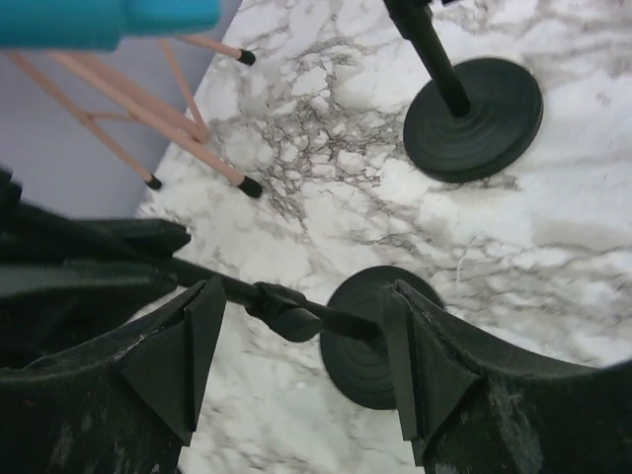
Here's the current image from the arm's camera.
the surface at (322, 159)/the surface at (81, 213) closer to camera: the surface at (322, 159)
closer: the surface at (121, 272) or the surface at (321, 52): the surface at (121, 272)
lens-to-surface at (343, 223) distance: 377 millimeters
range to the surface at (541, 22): 319 millimeters
